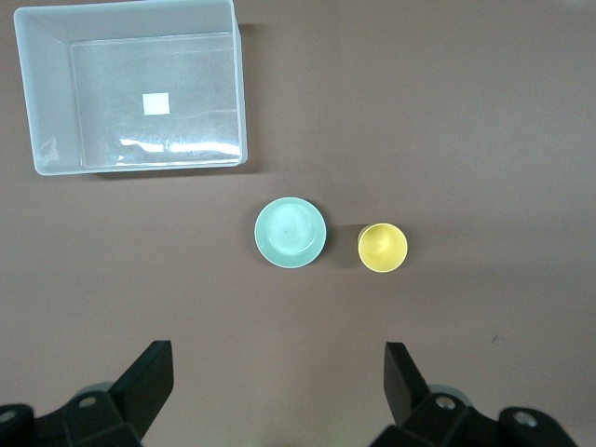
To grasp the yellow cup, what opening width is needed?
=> To grasp the yellow cup, the gripper must open about 7.9cm.
